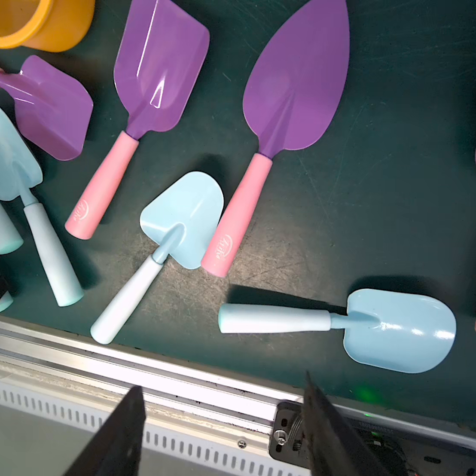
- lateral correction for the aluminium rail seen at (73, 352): left
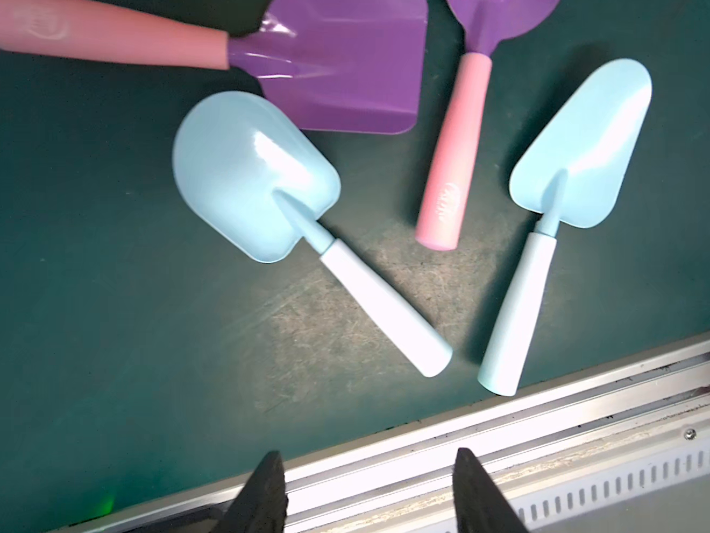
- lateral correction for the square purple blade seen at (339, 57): left
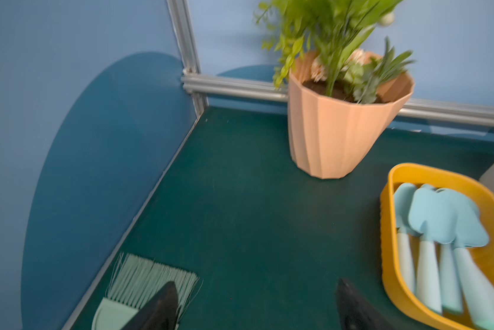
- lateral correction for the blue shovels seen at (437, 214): right
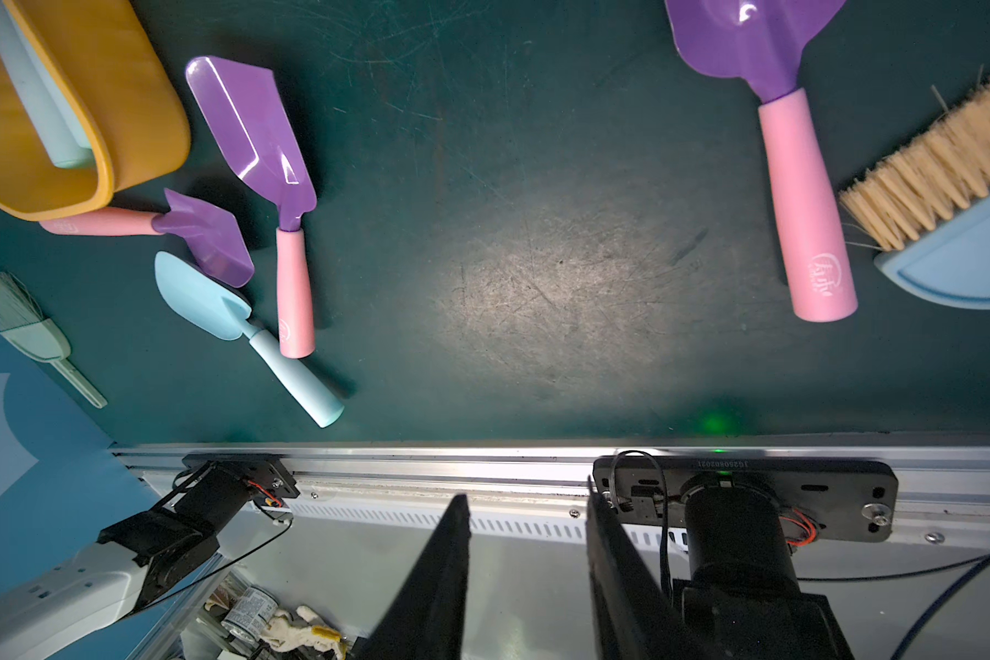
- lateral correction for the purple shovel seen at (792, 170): right
